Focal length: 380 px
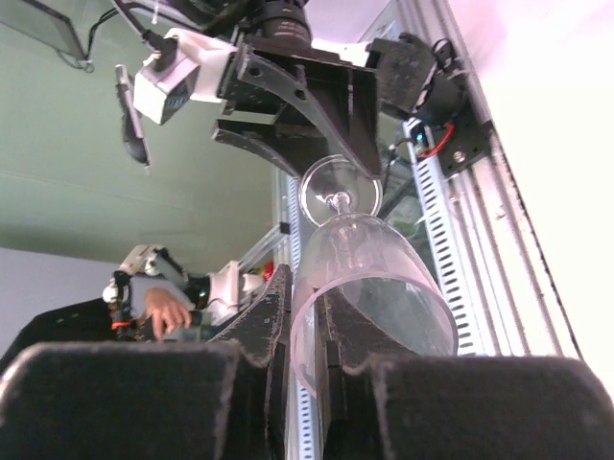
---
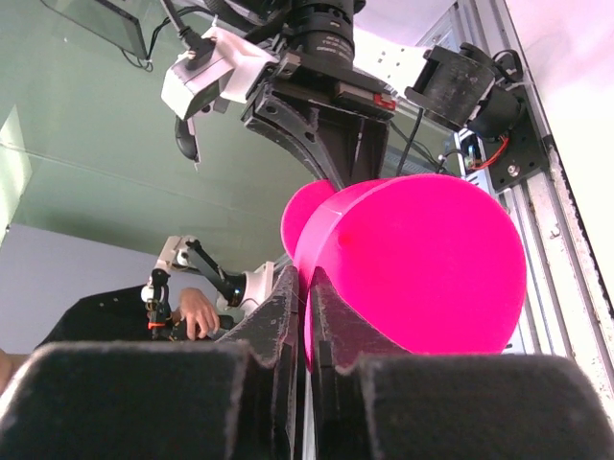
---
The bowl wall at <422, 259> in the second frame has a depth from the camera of 17 centimeters.
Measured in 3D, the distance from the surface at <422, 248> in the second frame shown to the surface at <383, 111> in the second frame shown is 14 centimeters.
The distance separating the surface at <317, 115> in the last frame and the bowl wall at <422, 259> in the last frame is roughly 14 centimeters.
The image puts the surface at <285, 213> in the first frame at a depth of 91 centimeters.
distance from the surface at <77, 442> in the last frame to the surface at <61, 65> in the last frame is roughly 154 centimeters
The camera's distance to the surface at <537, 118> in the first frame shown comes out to 41 centimeters.
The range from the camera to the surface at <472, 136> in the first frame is 47 centimeters.
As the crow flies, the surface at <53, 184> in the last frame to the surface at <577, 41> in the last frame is 184 centimeters.
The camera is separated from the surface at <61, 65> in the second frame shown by 122 centimeters.
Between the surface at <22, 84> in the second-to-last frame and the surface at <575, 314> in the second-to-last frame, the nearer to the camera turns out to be the surface at <575, 314> in the second-to-last frame.
